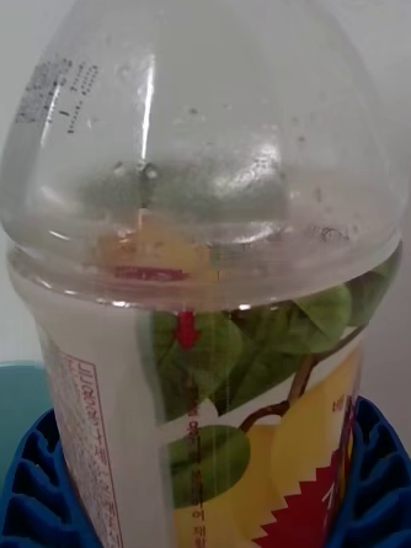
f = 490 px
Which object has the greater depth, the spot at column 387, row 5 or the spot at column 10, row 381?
Between the spot at column 387, row 5 and the spot at column 10, row 381, the greater distance from the camera belongs to the spot at column 10, row 381.
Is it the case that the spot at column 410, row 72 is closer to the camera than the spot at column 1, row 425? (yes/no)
Yes
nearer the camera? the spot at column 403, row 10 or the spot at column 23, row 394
Comparing the spot at column 403, row 10 with the spot at column 23, row 394, the nearer to the camera is the spot at column 403, row 10.
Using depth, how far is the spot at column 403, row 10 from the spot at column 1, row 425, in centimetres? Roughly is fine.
The estimated distance from the spot at column 1, row 425 to the spot at column 403, row 10 is 37 cm.
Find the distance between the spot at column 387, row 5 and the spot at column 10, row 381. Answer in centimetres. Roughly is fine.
A straight line from the spot at column 387, row 5 to the spot at column 10, row 381 would be 33 cm long.
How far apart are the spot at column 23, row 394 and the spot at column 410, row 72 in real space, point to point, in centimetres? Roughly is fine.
The straight-line distance between the spot at column 23, row 394 and the spot at column 410, row 72 is 32 cm.
